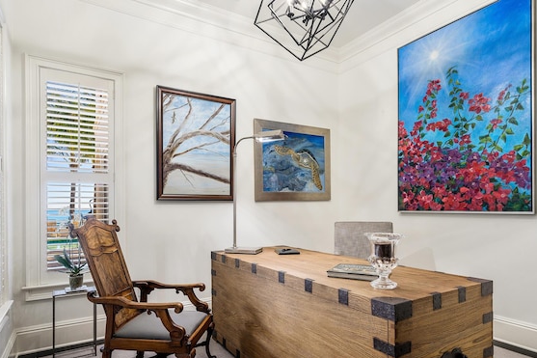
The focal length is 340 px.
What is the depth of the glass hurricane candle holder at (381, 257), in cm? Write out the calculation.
Opposite edges: (383, 232), (383, 289)
Physical size ≈ 25.7 cm
Size in the image = 289 - 232 = 57 px
Distance = focal length · physical size / size in the image = 340 · 25.7 / 57 = 153.3 cm
